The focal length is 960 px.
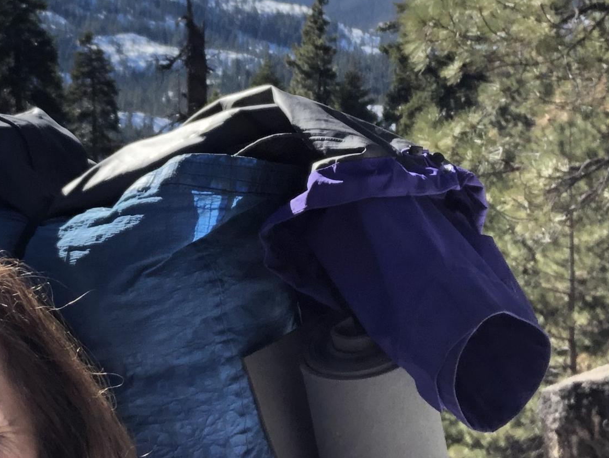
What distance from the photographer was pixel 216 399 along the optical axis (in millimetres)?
1980

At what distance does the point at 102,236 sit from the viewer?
1900 millimetres

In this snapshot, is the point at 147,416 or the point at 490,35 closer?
the point at 147,416

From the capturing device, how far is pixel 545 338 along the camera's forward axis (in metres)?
1.92

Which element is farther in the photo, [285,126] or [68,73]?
[68,73]

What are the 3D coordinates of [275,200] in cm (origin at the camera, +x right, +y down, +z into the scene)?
(-6, -6, 199)

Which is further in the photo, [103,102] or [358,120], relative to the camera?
[103,102]

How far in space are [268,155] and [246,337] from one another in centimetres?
38

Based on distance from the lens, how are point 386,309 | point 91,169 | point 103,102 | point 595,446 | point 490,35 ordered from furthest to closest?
point 103,102, point 595,446, point 490,35, point 91,169, point 386,309

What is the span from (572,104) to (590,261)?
6.78 m

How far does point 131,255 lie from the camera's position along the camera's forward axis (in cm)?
188

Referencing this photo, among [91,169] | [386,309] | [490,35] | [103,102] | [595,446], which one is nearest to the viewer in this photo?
[386,309]

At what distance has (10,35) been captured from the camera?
69.9 feet

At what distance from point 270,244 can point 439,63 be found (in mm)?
8238

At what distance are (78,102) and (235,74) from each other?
33.3 m

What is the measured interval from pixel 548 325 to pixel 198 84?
627 cm

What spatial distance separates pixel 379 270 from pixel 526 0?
595 cm

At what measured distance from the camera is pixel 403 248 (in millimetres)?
1854

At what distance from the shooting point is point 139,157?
201 cm

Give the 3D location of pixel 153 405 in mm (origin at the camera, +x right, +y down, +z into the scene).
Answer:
(-311, 359, 1978)

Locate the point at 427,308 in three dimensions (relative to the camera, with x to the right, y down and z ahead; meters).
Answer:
(0.21, 0.14, 1.79)

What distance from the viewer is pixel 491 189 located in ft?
26.3

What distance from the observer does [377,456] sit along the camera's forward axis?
6.75 feet
